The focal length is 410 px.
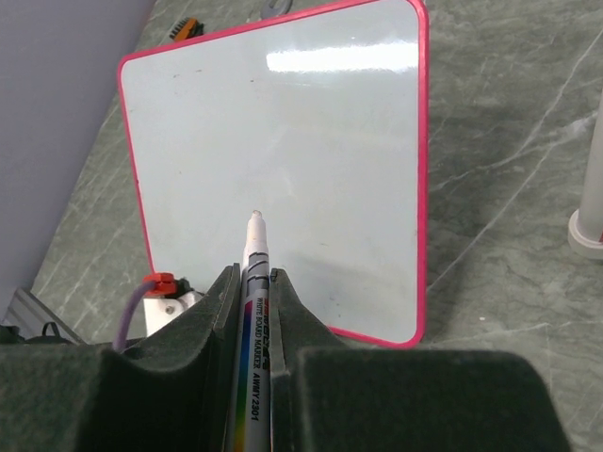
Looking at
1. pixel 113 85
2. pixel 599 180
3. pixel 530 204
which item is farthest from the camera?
pixel 113 85

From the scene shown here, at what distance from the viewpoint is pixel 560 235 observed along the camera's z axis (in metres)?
0.347

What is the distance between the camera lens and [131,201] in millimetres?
644

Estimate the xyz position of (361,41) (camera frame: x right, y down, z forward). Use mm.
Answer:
(43, -135, 301)

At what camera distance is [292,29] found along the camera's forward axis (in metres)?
0.327

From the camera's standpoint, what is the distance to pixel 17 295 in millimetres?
739

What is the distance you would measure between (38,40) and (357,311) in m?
0.705

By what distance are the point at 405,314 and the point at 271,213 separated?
150 millimetres

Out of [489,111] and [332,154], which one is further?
[489,111]

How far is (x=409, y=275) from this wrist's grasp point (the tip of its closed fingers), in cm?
21.2

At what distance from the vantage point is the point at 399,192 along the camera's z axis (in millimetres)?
318

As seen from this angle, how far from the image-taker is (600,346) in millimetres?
315

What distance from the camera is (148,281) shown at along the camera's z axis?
0.300 metres

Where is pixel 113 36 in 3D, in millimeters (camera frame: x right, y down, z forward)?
(-368, -371, 768)

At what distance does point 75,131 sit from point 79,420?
86.0 centimetres

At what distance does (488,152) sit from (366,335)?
0.205 m

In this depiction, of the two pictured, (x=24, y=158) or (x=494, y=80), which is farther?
(x=24, y=158)

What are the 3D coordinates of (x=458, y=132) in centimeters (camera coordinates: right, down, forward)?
(15.3, -9.2, 41.1)

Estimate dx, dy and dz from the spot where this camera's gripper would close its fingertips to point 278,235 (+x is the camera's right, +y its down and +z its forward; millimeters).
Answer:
(-6, -9, 244)

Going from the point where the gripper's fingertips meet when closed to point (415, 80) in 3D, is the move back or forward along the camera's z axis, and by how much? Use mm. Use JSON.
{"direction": "forward", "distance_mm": 141}

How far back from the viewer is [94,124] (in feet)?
2.562

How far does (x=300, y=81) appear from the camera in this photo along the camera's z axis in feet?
1.099

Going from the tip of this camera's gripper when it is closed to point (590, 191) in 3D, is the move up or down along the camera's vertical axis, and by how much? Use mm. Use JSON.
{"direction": "up", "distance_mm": 36}

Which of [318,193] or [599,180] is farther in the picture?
[318,193]

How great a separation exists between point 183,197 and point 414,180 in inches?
10.15

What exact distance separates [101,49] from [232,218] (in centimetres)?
56.6

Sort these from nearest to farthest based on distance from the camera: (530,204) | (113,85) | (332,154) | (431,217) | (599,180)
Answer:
1. (599,180)
2. (332,154)
3. (530,204)
4. (431,217)
5. (113,85)
